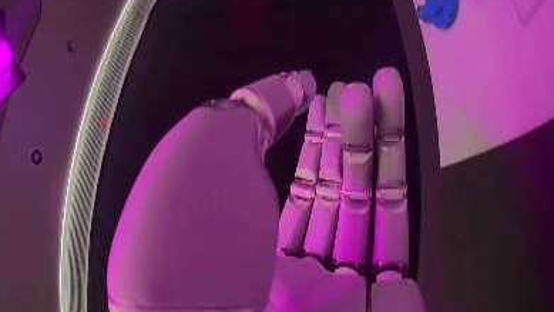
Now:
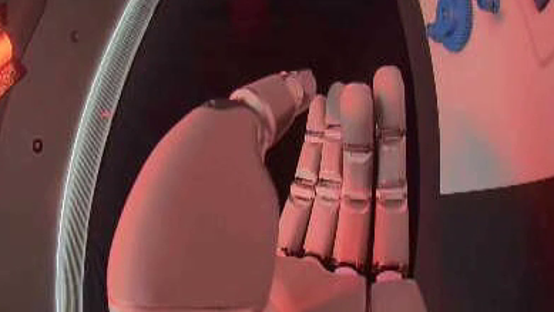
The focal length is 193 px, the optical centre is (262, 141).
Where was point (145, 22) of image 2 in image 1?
[140, 28]
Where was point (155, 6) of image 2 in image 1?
[150, 12]
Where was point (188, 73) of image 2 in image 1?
[185, 75]
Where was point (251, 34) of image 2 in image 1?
[247, 34]
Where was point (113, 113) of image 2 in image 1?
[112, 117]
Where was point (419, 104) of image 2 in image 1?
[414, 86]
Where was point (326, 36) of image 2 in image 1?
[321, 31]
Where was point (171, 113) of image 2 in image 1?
[170, 116]
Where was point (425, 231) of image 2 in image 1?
[427, 206]
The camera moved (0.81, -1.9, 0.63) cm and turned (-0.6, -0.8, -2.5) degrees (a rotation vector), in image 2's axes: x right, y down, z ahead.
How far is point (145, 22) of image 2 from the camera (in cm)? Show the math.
Same point in image 1: (140, 28)
Lens distortion: too large to triangulate
Depth ~ 118.5 cm
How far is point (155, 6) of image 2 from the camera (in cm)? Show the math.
Same point in image 1: (150, 12)
Lens distortion: too large to triangulate
Depth ~ 120.7 cm
